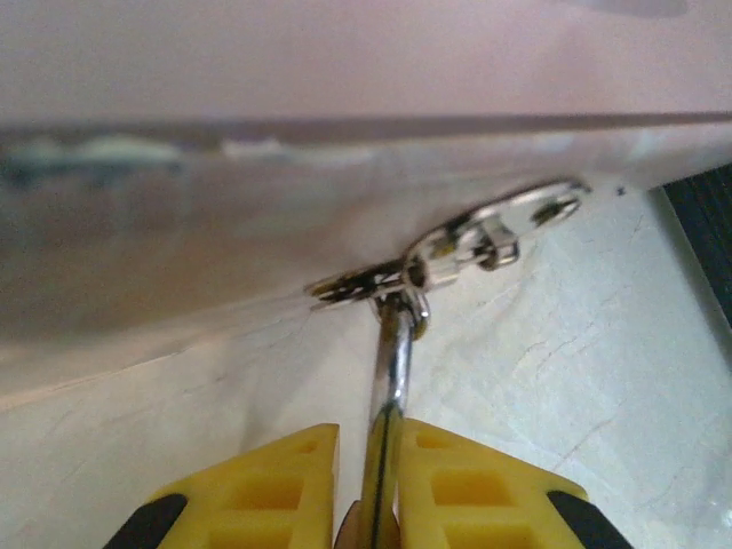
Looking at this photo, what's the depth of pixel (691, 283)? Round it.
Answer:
It's 23 cm away.
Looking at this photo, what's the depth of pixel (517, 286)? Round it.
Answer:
It's 16 cm away.
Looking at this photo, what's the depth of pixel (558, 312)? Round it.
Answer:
It's 17 cm away.
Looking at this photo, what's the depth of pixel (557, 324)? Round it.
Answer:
It's 16 cm away.
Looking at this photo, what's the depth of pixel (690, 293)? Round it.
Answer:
It's 23 cm away.
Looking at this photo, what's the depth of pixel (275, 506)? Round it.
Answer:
It's 7 cm away.
